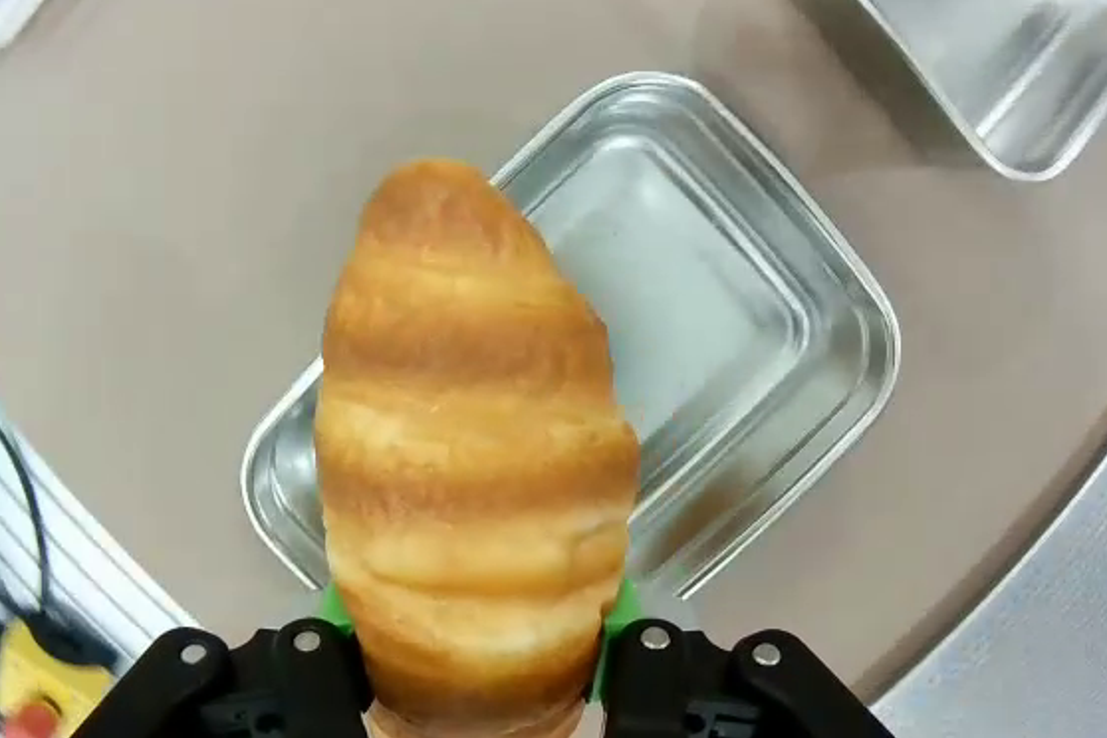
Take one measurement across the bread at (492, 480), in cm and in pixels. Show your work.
Actual span ≈ 4.9 cm
Opposite edges: (318, 480), (635, 480)
Span in the image = 635 - 318 = 317 px
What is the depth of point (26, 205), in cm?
25.4
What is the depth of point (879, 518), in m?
0.25
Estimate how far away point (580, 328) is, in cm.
10.6
